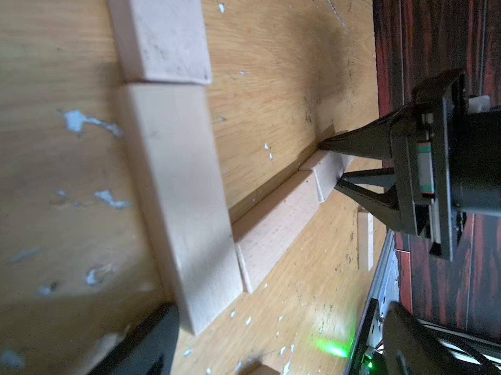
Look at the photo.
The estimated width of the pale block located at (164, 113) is 3 cm.
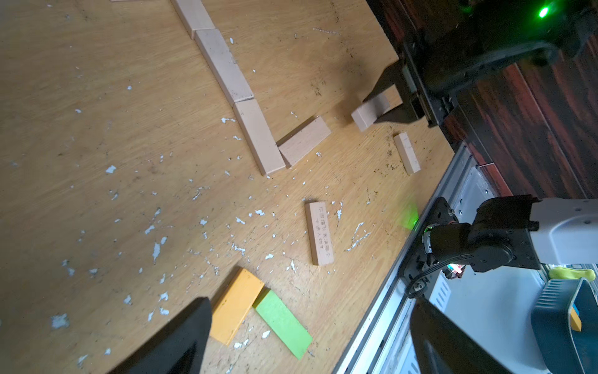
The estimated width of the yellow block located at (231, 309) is 3 cm.
